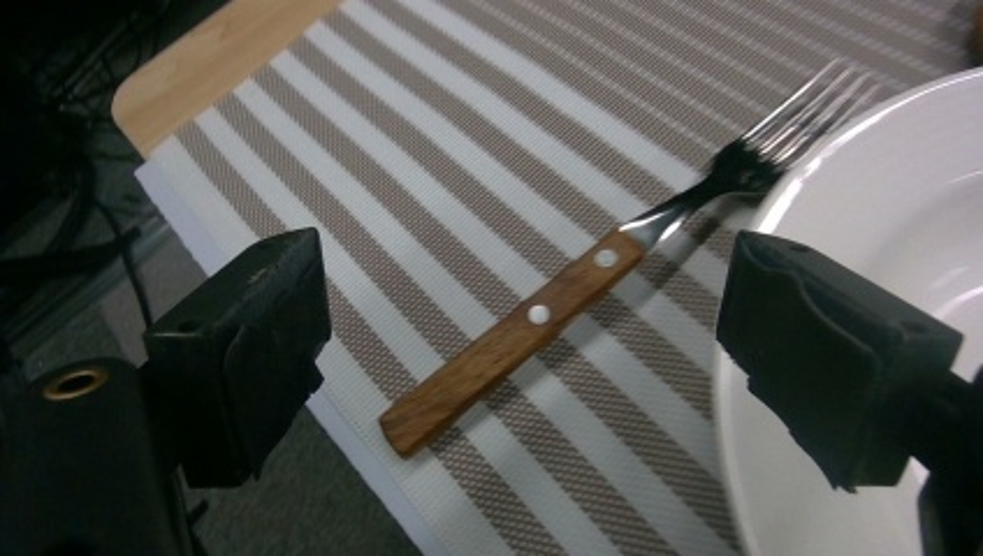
> If we cropped this photo down to only its right half, would the part of the plate at pixel <875, 202> still be in it?
yes
> Turned upside down by a half turn, would the image show the plate at pixel <875, 202> in its right half?
no
